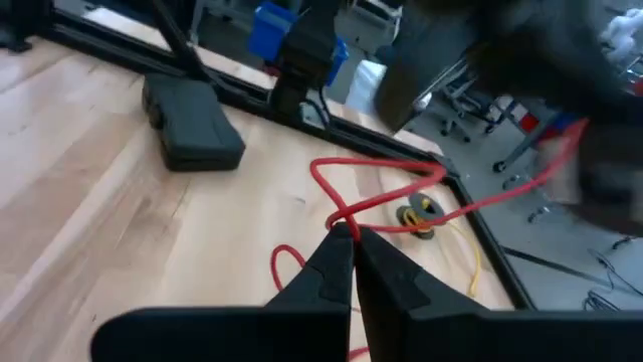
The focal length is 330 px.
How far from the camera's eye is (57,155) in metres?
0.320

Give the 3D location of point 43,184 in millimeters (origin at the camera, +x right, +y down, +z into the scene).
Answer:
(-253, 1, 292)

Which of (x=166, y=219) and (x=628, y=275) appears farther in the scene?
(x=628, y=275)

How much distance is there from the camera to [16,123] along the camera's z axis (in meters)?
0.327

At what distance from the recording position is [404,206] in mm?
523

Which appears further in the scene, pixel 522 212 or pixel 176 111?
pixel 522 212

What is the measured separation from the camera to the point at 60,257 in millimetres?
253

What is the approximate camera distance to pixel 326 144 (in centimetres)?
56.9

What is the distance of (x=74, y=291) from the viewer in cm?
24.0

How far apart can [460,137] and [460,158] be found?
0.578 meters

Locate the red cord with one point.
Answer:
(382,191)

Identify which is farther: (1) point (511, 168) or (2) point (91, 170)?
(1) point (511, 168)

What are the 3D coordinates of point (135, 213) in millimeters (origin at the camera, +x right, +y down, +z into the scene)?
(-180, 29, 310)

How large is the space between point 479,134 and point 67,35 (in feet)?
13.521

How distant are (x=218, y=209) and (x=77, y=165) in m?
0.143

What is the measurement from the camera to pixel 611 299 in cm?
227.6

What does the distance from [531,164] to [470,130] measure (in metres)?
0.853

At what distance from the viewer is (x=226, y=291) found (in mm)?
291
